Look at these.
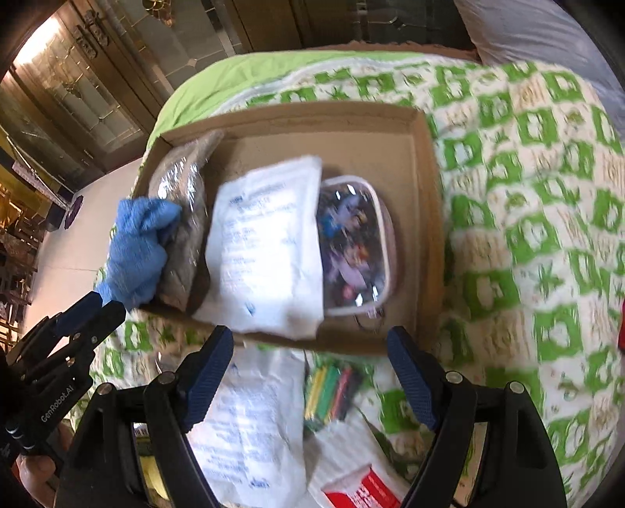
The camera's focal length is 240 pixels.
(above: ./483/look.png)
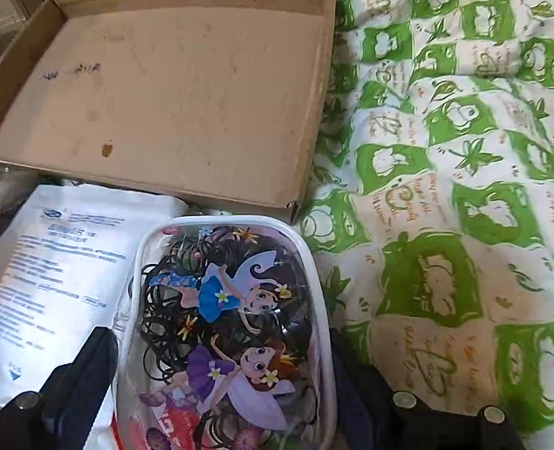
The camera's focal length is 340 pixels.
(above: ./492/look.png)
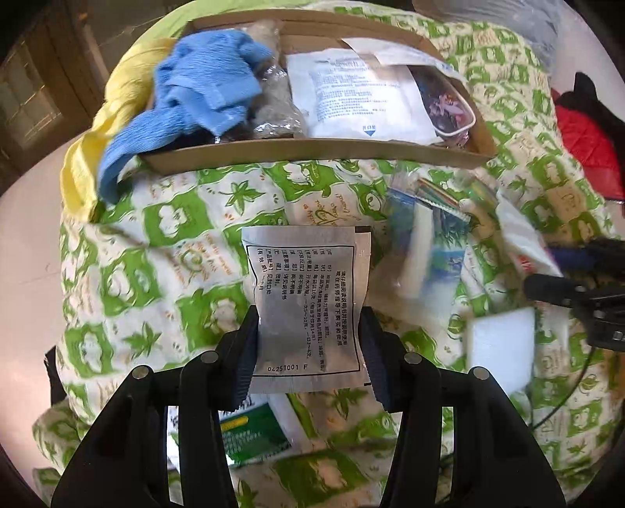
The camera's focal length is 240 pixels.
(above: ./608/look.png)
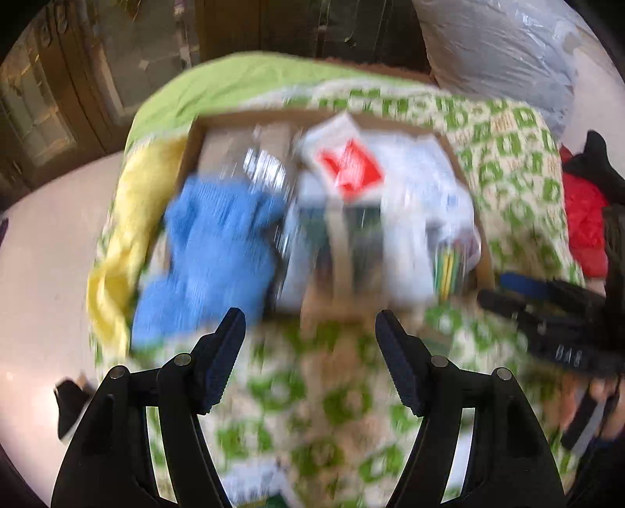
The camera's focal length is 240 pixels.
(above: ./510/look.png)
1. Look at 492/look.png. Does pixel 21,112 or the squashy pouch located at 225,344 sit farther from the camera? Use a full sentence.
Of pixel 21,112 and the squashy pouch located at 225,344, the more remote from the camera is pixel 21,112.
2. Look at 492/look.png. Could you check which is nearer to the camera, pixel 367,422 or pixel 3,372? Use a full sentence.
Between pixel 367,422 and pixel 3,372, the one that comes first in depth is pixel 367,422.
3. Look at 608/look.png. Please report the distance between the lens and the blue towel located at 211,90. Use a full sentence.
Judging by eye, the blue towel located at 211,90 is 10.5 cm from the camera.
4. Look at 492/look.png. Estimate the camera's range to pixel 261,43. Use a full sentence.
The camera sees pixel 261,43 at a depth of 24.7 cm.
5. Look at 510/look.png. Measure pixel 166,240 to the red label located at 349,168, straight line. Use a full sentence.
A straight line from pixel 166,240 to the red label located at 349,168 would be 18.2 cm long.
